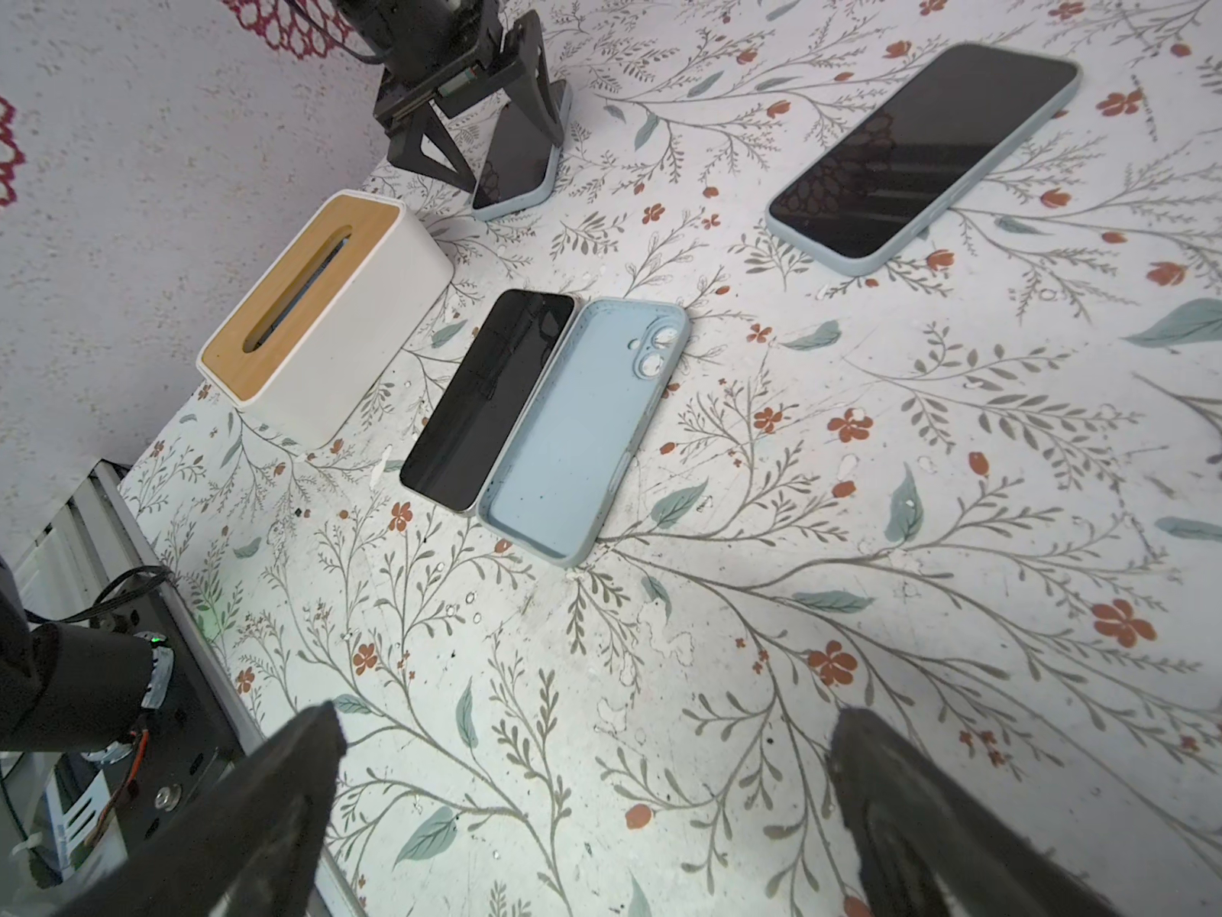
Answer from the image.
the white box - width (mm) = 173
the bare phone depth from viewpoint (mm) = 326
the empty blue case at (x=577, y=429) / the white box at (x=338, y=348) distance (mm) = 197
depth to the white box (mm) = 368
